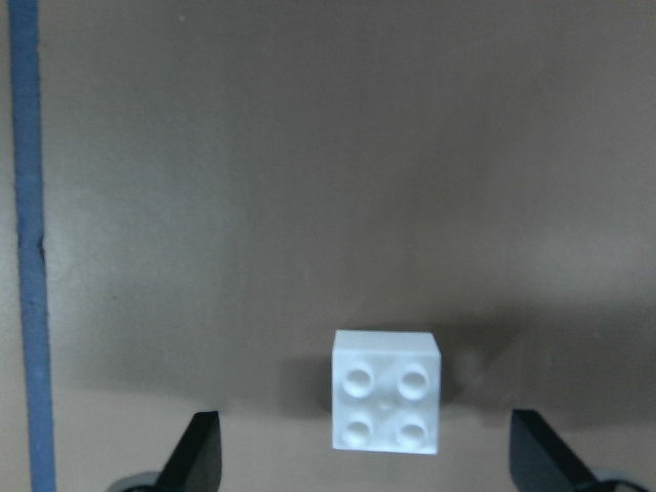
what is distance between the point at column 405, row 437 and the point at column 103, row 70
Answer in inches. around 5.9 in
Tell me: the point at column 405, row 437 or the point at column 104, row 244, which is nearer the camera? the point at column 405, row 437
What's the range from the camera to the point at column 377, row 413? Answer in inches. around 5.6 in
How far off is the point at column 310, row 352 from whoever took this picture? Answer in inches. around 6.5 in
